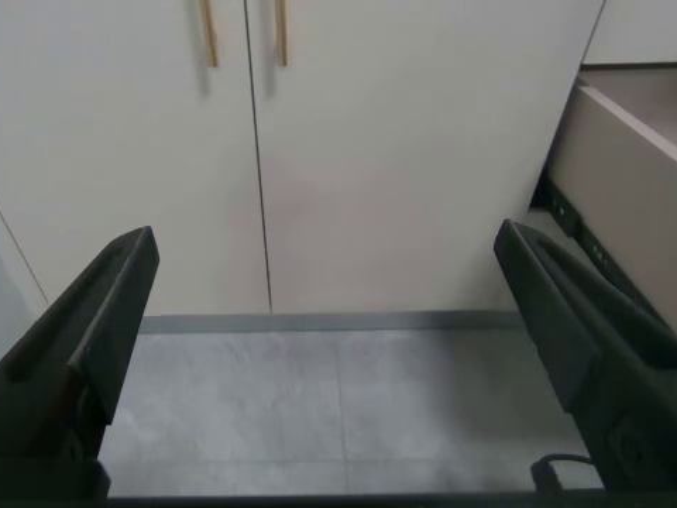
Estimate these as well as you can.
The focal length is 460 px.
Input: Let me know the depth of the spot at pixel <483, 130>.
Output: 64.9 cm
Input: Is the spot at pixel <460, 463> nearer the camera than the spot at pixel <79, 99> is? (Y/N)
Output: N
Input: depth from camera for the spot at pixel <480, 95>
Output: 61.4 cm
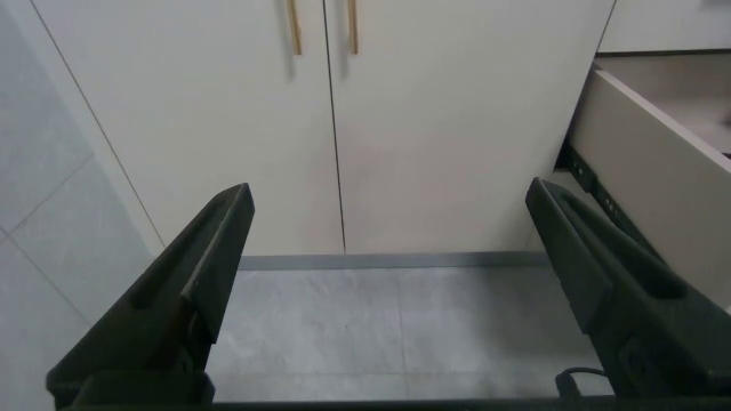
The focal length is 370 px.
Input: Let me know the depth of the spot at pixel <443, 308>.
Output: 89.0 cm
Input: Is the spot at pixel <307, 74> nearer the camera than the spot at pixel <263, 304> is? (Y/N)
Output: Y
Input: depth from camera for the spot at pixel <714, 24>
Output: 55.5 cm
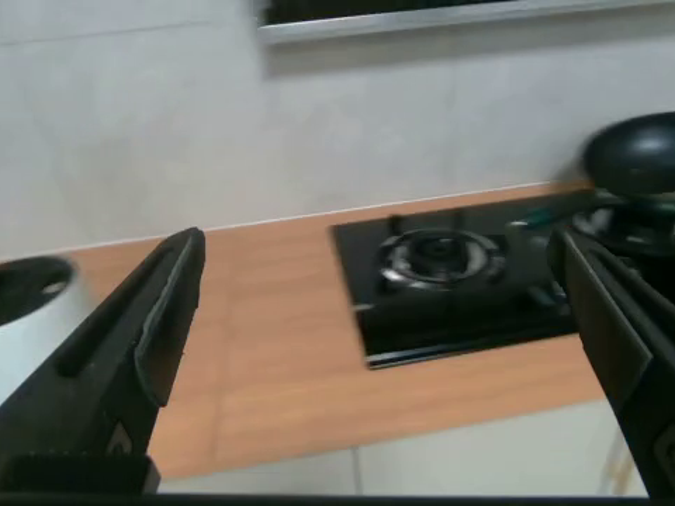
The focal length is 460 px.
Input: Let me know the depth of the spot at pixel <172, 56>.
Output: 82.4 cm
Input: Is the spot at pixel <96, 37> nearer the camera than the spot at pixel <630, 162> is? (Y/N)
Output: Y
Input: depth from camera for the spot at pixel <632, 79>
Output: 98.2 cm
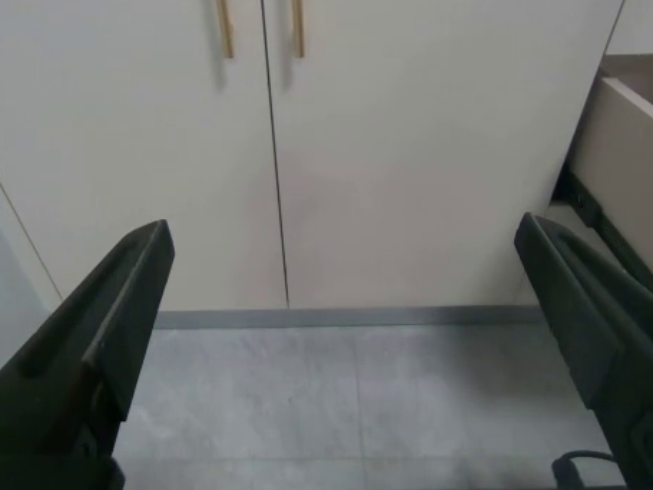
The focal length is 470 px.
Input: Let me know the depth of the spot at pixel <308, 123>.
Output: 62.2 cm
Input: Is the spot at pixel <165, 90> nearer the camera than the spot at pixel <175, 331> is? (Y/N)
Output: Y
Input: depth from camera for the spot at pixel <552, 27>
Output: 55.7 cm
